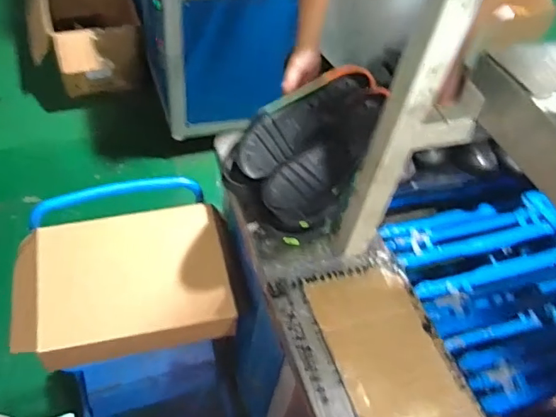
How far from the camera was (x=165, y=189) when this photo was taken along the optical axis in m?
1.106

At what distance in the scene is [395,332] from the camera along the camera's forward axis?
783 mm

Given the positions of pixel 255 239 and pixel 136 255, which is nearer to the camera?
pixel 255 239

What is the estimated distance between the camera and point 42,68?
2138mm

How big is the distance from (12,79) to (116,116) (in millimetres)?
528

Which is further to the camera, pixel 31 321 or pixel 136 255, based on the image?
pixel 136 255

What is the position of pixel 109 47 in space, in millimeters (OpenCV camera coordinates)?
(-693, -661, 2008)

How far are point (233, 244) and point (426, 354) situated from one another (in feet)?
1.466

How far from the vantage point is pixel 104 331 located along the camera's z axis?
0.888 metres

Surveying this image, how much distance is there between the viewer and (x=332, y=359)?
74.7cm

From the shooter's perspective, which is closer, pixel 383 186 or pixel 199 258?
pixel 383 186

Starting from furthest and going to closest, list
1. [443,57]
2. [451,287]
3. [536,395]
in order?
1. [451,287]
2. [536,395]
3. [443,57]

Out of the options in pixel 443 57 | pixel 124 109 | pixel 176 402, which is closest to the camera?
pixel 443 57

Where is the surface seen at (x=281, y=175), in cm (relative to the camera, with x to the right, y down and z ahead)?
(0.6, -5.6, 83.6)

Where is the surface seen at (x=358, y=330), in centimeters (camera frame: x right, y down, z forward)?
(12.4, 18.8, 77.5)

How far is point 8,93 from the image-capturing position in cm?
210.8

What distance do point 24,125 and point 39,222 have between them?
1175 mm

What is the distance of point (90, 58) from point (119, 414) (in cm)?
133.4

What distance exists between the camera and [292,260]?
86.3cm

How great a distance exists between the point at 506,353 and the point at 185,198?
2.271ft

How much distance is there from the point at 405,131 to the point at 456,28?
0.488ft

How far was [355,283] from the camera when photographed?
2.734 feet

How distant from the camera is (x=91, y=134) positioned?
84.77 inches
